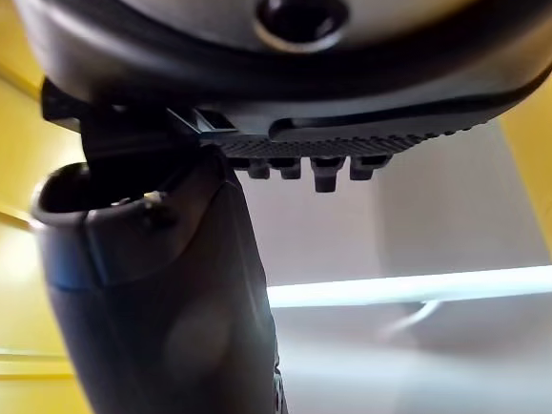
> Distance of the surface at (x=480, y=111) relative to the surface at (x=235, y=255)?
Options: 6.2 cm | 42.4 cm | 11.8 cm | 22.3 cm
6.2 cm
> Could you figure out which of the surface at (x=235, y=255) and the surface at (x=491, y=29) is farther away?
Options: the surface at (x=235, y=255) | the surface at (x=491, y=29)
the surface at (x=235, y=255)
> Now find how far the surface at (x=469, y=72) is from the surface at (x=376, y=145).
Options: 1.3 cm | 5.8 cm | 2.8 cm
2.8 cm
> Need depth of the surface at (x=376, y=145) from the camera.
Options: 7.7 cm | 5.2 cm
7.7 cm
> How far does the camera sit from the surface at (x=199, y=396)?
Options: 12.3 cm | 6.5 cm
6.5 cm
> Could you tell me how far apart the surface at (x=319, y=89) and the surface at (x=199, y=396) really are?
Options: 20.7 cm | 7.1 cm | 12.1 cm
7.1 cm
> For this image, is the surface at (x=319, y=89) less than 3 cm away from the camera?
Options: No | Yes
No
